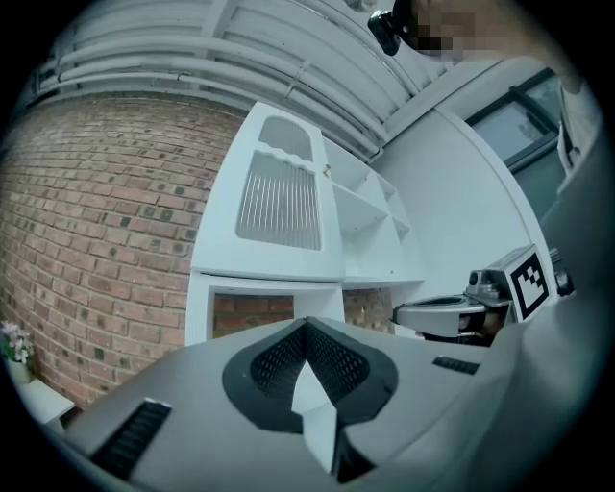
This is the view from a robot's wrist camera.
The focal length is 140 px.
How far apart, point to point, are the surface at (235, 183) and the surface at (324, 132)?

1238 mm

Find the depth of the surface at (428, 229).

950 mm

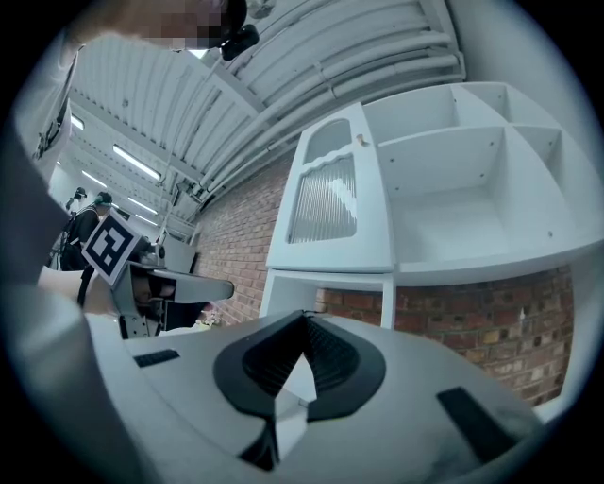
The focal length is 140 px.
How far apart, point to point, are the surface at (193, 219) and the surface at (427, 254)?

4676 mm

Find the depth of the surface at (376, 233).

223 mm

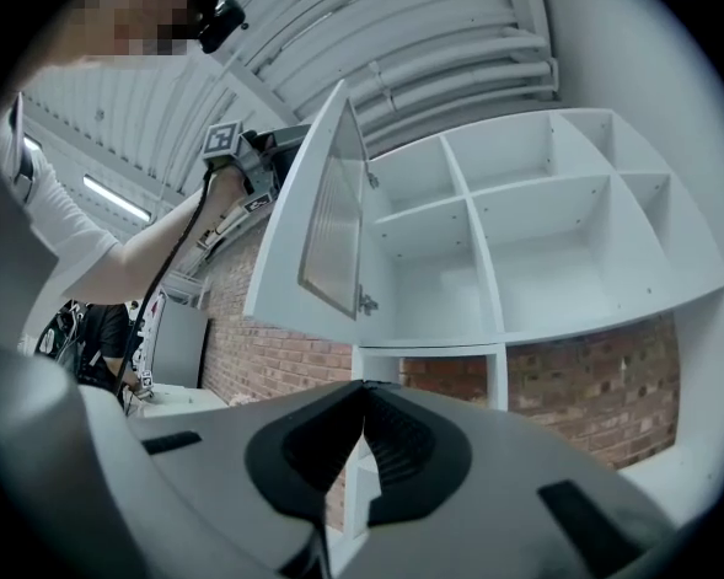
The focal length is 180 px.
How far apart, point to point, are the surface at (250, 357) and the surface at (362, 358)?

1124 mm

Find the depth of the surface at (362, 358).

386 mm

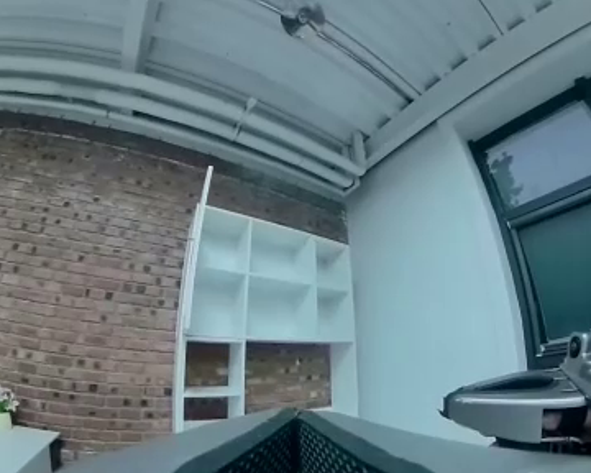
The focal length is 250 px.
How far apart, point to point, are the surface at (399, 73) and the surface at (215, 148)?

1403 mm

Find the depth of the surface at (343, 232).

2221 mm

